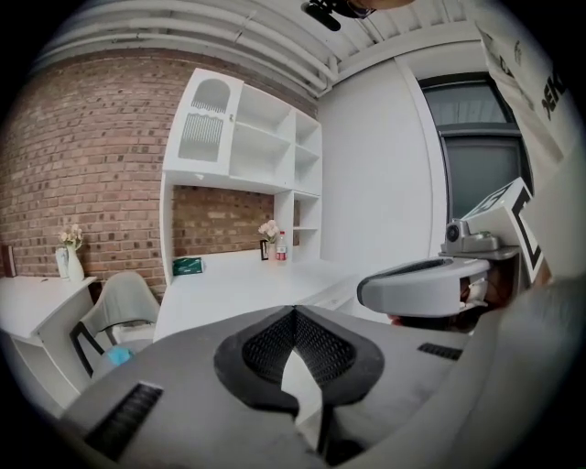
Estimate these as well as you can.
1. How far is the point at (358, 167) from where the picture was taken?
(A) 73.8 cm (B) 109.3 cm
B
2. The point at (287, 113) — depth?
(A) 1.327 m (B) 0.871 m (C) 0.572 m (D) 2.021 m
B
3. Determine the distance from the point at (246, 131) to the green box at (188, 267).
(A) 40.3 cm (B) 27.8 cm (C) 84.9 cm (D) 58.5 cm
C
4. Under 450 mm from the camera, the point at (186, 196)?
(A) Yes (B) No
B
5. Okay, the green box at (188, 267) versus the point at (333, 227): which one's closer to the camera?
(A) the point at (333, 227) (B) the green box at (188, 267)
B
